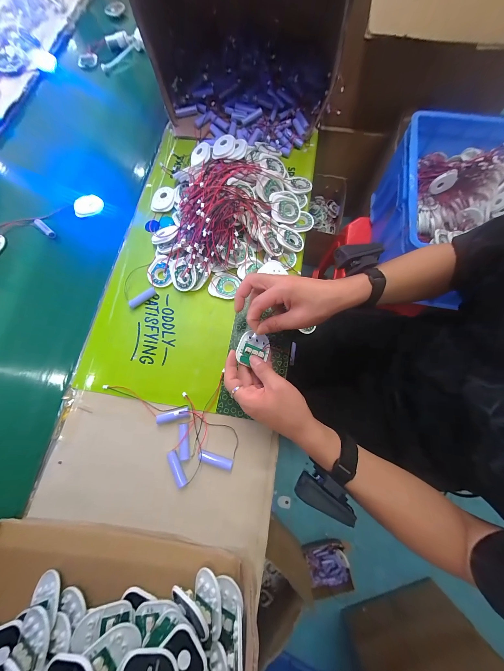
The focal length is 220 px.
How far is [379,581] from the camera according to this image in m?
0.876

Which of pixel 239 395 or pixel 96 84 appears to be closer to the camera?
pixel 239 395

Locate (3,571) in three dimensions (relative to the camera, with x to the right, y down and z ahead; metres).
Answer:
(-0.316, 0.300, 0.285)

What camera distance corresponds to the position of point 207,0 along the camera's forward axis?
17.96 inches

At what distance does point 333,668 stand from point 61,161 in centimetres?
205.2

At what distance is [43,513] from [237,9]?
3.204 ft

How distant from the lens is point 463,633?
2.679ft

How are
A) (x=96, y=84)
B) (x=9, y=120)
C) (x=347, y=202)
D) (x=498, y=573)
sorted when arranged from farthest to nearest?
(x=347, y=202), (x=96, y=84), (x=9, y=120), (x=498, y=573)

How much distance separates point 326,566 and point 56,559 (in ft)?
3.337

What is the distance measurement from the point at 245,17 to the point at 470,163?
594 mm

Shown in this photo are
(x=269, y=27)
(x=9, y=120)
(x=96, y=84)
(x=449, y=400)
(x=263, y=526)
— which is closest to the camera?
(x=263, y=526)

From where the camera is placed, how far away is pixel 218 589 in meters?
0.269

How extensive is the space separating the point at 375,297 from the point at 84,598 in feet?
1.775

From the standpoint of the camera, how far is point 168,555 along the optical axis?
0.298 m

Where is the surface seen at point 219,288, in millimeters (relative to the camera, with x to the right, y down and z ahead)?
(-59, -84, 403)

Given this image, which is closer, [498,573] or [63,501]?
[498,573]

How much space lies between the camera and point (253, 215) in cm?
39.8

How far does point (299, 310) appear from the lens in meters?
0.295

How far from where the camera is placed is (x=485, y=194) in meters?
0.582

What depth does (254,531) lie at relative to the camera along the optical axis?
30.8 cm

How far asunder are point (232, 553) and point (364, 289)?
397 millimetres

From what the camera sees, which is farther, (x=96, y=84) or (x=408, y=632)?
(x=408, y=632)

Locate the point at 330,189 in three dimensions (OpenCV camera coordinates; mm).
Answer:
(412, -762, 1174)
